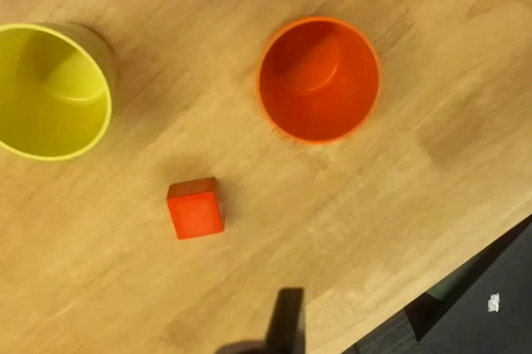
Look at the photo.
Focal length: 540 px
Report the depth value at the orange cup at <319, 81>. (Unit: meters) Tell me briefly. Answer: The estimated depth of the orange cup at <319, 81> from the camera is 0.412 m.
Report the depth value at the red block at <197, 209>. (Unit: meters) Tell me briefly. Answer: The estimated depth of the red block at <197, 209> from the camera is 0.418 m.
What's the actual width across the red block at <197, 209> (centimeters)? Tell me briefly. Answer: Edge to edge, the red block at <197, 209> spans 3.8 cm.
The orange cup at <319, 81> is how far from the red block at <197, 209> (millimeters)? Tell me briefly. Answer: The red block at <197, 209> and the orange cup at <319, 81> are 135 mm apart.
